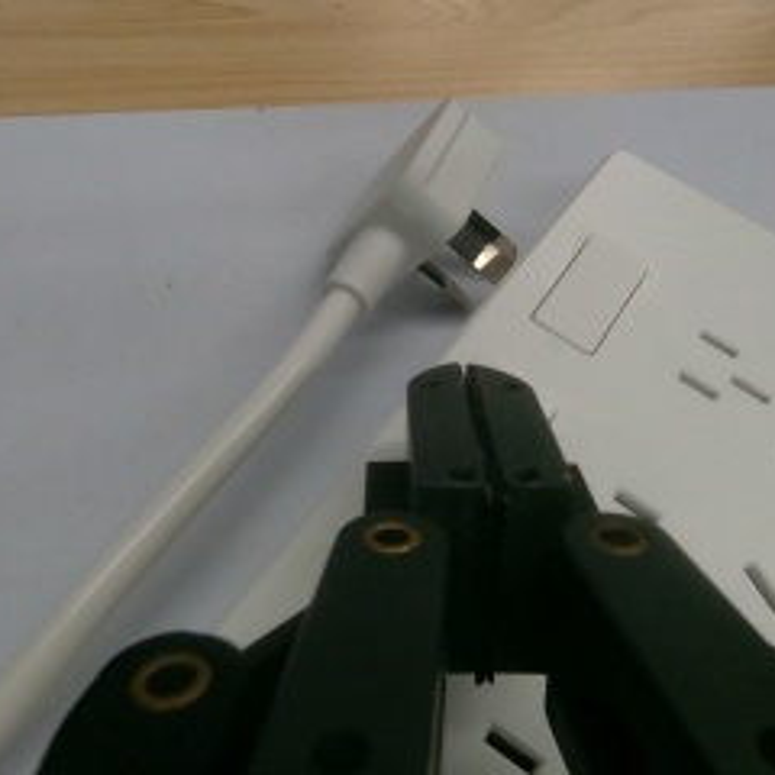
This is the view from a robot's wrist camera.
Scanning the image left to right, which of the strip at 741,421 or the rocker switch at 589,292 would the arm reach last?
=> The strip
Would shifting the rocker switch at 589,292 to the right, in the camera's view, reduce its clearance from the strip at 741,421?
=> Yes
